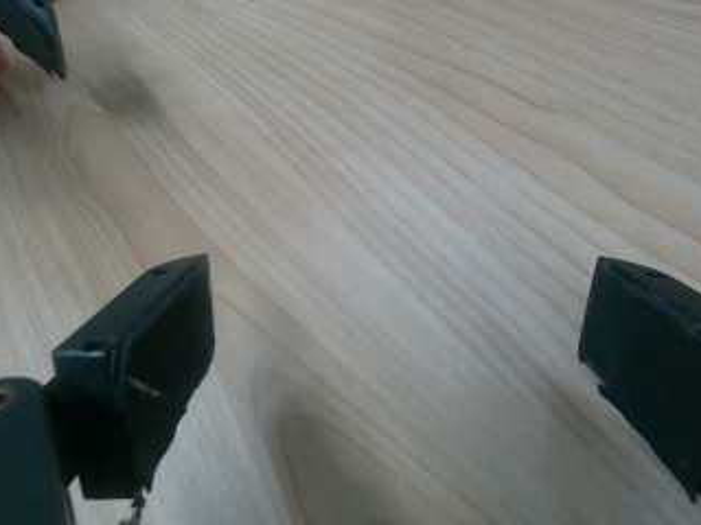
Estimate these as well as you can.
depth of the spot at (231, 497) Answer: ~105 millimeters
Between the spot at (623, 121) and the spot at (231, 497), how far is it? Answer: ~162 millimeters
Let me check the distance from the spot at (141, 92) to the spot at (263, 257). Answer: ~114 millimeters
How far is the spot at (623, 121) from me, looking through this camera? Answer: ~158 millimeters
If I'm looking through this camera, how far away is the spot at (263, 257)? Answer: ~144 millimeters
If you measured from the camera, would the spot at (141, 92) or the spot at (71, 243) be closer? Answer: The spot at (71, 243)
